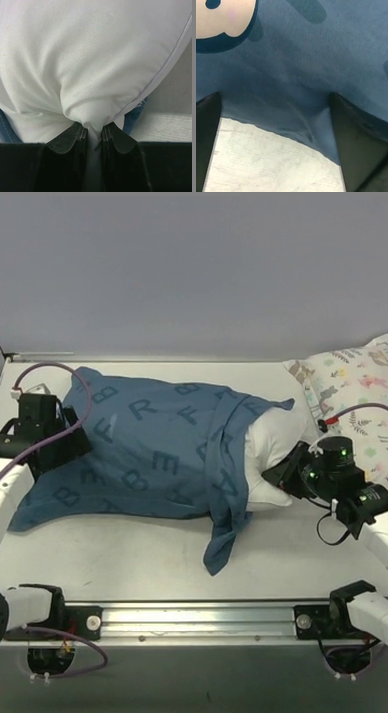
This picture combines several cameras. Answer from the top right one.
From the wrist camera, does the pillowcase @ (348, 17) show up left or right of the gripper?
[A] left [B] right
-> [B]
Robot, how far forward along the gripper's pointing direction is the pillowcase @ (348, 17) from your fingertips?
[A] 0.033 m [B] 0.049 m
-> [A]
